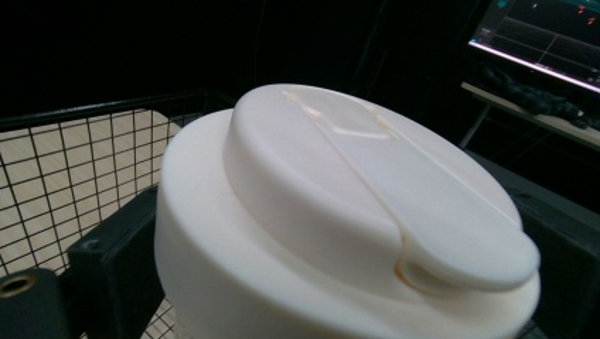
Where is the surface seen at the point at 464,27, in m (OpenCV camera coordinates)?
(0.684, -0.588, 1.264)

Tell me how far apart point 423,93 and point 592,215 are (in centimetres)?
104.2

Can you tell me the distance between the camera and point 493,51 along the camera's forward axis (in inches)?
57.71

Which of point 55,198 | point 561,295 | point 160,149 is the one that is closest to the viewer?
point 561,295

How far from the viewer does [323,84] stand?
1492mm

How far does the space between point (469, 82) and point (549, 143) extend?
67.6 cm

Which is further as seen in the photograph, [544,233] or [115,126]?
[115,126]

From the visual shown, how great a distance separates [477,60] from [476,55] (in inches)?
0.87

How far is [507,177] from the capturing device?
1633 mm

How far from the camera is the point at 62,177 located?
0.339 metres

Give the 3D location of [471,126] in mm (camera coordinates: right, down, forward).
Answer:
(923, -230, 1639)

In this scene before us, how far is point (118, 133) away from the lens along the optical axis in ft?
1.406

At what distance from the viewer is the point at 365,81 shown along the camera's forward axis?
1.643 m

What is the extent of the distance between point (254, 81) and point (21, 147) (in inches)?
46.65

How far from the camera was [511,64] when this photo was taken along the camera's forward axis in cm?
145.5

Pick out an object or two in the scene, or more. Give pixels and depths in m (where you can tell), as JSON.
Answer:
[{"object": "basket mesh", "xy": [64, 175]}, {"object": "lit monitor", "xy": [544, 36], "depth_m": 1.374}]

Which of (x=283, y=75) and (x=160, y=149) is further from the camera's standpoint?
(x=283, y=75)

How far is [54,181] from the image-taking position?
0.331 meters
